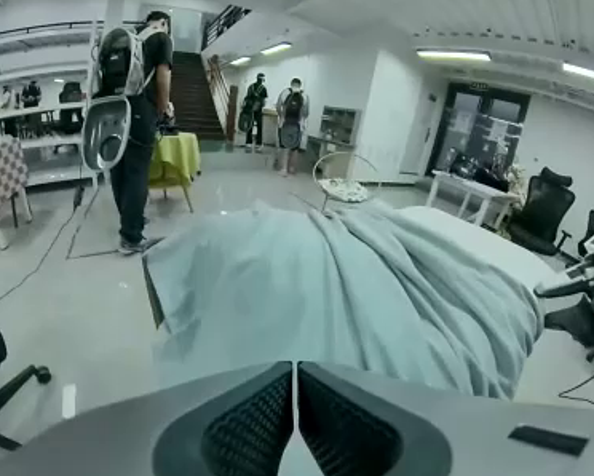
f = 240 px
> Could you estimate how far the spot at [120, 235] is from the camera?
1.45 meters.
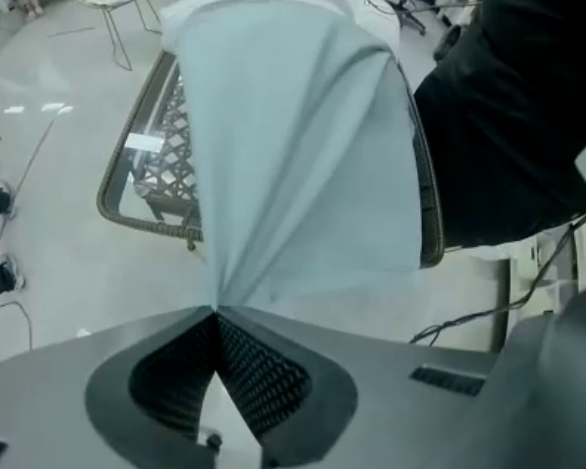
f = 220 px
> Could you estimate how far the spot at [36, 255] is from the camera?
0.68 meters.
